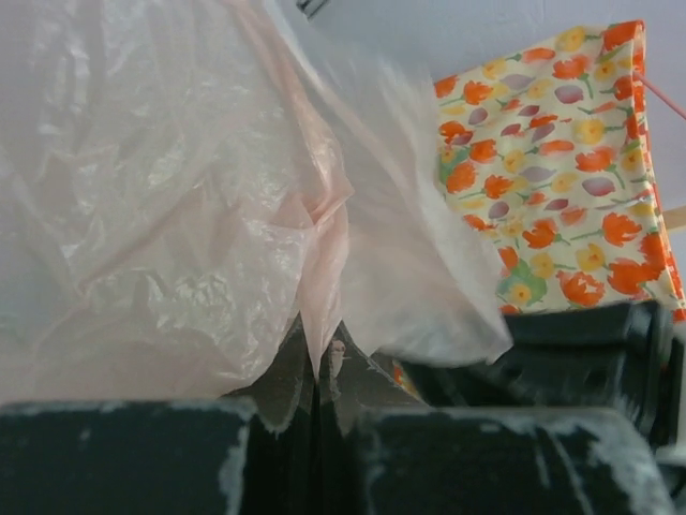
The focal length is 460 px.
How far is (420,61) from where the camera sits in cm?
73.7

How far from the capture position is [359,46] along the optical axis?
0.79 meters

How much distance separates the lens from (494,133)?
0.57 metres

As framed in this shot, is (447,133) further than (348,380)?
Yes

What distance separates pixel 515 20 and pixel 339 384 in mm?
696

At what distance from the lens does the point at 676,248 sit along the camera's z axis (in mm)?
530

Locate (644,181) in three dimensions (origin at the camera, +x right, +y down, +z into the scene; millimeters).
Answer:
(292, -73, 458)

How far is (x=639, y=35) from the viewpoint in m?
0.47

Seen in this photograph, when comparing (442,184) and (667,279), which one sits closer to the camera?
(667,279)

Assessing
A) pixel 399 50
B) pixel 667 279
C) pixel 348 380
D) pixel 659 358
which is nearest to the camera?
pixel 348 380

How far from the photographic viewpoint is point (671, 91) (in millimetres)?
561

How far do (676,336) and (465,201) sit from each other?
41.7cm

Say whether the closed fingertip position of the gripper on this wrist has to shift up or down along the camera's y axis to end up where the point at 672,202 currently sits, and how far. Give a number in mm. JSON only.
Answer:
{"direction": "up", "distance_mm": 88}

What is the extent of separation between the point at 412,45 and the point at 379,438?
79.5cm

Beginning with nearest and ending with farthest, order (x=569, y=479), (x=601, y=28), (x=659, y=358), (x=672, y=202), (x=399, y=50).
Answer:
(x=569, y=479), (x=659, y=358), (x=601, y=28), (x=672, y=202), (x=399, y=50)

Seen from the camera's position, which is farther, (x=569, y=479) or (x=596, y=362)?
(x=596, y=362)

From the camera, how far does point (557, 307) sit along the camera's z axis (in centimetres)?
51.7

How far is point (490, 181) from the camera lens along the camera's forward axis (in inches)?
22.59

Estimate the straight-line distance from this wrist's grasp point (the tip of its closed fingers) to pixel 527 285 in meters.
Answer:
0.45

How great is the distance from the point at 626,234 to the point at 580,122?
0.13 meters

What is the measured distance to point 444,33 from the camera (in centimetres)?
70.3

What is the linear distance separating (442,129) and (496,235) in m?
0.16

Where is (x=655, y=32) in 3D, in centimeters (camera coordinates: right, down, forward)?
(36.5, -26.3, 55.3)

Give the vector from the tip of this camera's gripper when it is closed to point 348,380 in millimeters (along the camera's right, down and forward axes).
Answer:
(9, 4, -60)

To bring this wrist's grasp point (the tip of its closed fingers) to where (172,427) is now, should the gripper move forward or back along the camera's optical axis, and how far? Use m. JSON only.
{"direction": "back", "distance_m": 0.117}

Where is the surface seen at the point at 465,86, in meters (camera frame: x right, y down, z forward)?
(0.154, -0.216, 0.591)

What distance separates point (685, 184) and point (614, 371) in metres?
0.53
